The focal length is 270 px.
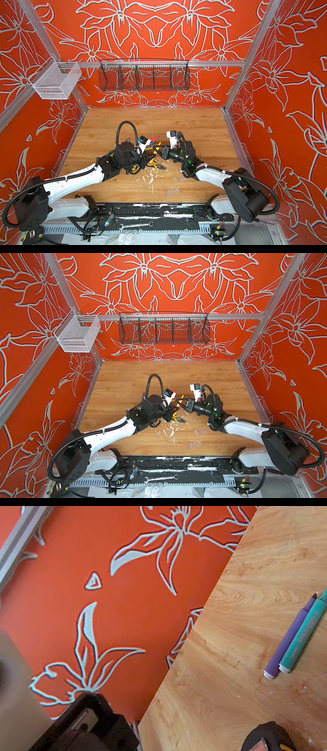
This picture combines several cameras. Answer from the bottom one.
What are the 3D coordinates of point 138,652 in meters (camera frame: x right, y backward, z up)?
(-0.060, -0.732, -0.057)

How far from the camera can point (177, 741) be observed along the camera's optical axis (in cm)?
50.0

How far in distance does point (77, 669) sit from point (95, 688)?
0.063 metres

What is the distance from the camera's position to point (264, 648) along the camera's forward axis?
39.3 cm

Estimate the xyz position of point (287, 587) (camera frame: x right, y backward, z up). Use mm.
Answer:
(203, -409, 64)

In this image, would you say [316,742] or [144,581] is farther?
[144,581]

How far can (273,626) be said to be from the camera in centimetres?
39.7

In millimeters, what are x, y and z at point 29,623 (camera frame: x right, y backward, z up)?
(-291, -670, 12)

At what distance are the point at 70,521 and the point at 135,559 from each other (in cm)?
16.0

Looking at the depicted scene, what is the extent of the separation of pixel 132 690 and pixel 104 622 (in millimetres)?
185

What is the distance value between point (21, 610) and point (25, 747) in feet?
1.890

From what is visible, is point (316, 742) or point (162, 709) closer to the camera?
point (316, 742)

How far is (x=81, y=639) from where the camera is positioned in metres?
0.698

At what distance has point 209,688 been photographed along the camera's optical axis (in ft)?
1.587

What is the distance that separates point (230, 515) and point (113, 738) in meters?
0.694

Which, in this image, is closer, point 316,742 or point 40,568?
point 316,742

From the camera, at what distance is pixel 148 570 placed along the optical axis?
2.308ft

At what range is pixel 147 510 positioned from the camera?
0.680 meters

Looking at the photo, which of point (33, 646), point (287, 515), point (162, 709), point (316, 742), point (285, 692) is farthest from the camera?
point (33, 646)

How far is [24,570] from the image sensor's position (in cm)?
64.9

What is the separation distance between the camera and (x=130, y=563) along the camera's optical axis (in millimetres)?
692

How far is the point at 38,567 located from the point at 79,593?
9.7 cm

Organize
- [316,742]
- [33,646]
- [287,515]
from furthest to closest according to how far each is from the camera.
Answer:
[33,646], [287,515], [316,742]
